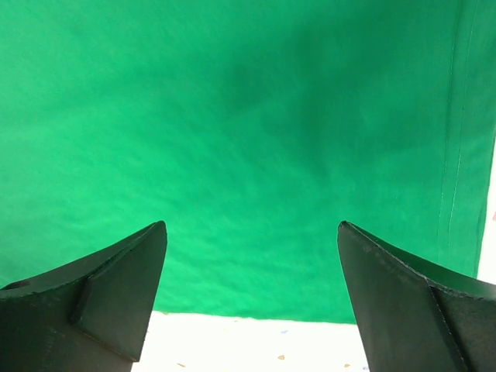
Looking down the gripper's axis, how far ahead of the tips is the green cloth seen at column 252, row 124?
I'd say 55mm.
